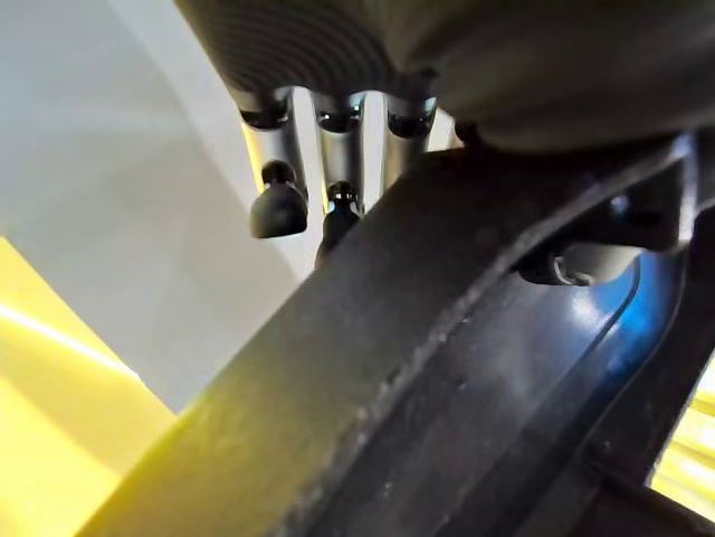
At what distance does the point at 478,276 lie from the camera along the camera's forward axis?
51 mm

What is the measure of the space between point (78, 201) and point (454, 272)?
2.547ft

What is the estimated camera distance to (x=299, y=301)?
0.07 m

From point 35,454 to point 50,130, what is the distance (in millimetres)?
601

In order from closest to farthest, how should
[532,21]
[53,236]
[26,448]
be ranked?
[532,21] → [26,448] → [53,236]

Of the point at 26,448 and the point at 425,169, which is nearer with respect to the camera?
the point at 425,169

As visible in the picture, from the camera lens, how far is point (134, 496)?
0.06 m

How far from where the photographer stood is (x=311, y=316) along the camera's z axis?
6.3cm

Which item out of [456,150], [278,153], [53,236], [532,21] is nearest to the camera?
[532,21]

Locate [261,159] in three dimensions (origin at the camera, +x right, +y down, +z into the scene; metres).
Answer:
(-0.034, -0.043, 0.117)

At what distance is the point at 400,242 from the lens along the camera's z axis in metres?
0.06

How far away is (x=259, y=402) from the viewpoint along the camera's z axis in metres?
0.06

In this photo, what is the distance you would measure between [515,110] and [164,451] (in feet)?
0.25

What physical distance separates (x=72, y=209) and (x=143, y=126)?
19.3 centimetres

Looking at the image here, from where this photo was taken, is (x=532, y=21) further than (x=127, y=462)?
No

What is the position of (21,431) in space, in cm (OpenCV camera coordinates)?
(-23.5, 9.8, 24.0)

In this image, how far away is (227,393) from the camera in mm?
63

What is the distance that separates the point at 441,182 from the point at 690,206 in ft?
0.12

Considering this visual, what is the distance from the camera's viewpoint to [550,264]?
0.08 meters

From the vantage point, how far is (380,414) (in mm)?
47

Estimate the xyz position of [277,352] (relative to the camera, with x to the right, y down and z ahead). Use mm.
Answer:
(-15, 11, 62)

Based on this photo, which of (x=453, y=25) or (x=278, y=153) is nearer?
(x=453, y=25)

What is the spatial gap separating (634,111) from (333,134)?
0.276ft
